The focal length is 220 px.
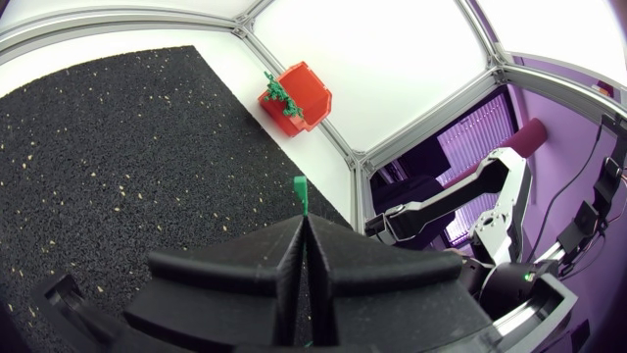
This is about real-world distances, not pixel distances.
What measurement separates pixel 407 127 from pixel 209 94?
2.243 ft

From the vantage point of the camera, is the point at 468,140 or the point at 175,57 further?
the point at 468,140

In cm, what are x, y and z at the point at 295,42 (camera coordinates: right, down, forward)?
(-3.2, -42.0, 71.8)

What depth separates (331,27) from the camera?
26.51 inches

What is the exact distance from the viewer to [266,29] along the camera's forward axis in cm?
70.9

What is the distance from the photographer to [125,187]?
170mm

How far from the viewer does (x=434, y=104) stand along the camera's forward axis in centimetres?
72.4

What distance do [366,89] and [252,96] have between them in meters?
0.431

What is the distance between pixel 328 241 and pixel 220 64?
0.539 m

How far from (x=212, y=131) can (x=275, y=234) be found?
298mm

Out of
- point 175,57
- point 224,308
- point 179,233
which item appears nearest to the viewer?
point 224,308

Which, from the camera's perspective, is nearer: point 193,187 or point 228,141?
point 193,187

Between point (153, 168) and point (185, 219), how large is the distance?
0.226ft

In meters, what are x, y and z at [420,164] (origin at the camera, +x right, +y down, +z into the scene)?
(1.063, 0.037, 1.837)

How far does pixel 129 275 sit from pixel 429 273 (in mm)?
215

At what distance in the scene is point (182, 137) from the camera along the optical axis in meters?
0.270

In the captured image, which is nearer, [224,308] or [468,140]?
[224,308]

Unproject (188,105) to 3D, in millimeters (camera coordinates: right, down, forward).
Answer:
(-183, -86, 310)

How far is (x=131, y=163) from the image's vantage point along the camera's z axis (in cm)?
18.8

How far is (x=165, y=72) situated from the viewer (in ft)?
0.973

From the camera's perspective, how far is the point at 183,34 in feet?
1.362

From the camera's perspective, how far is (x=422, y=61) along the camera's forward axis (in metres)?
0.663

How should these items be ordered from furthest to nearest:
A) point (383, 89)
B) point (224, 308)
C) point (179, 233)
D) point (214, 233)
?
point (383, 89) > point (214, 233) > point (179, 233) > point (224, 308)
